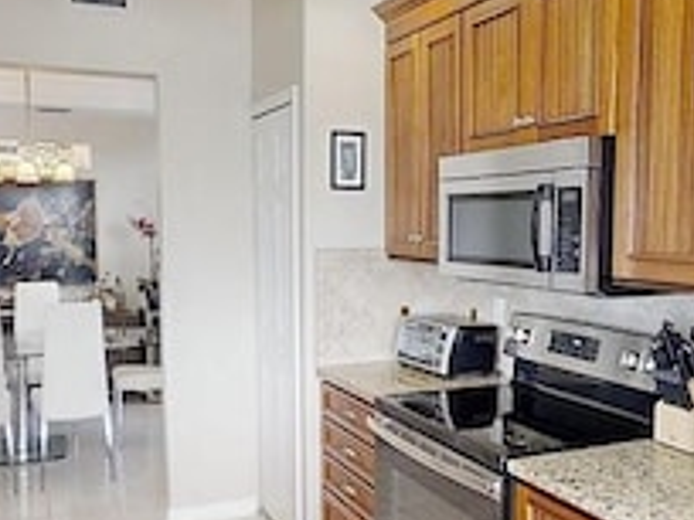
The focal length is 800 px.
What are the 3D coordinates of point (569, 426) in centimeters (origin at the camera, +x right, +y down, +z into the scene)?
(66, 50, 234)

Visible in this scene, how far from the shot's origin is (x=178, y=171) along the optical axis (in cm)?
379

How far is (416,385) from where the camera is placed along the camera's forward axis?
2.94 meters

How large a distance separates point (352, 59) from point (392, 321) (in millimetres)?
1129

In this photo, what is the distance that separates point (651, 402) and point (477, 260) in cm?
68

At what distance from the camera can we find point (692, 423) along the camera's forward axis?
2.05 m

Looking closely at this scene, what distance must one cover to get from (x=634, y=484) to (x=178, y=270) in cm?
252

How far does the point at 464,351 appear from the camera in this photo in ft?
10.0

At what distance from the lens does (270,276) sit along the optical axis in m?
3.75

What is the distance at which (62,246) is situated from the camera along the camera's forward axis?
7.73 m

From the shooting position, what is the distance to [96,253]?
25.9 ft

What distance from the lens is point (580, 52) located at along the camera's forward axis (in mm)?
2202

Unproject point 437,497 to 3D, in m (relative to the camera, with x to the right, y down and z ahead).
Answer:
(0.27, 0.71, 2.34)

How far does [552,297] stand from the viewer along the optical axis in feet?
9.48

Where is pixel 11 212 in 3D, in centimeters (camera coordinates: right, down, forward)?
(-318, -43, 755)

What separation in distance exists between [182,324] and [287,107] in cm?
119

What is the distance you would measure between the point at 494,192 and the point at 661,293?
23.0 inches

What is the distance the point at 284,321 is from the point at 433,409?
1.19m
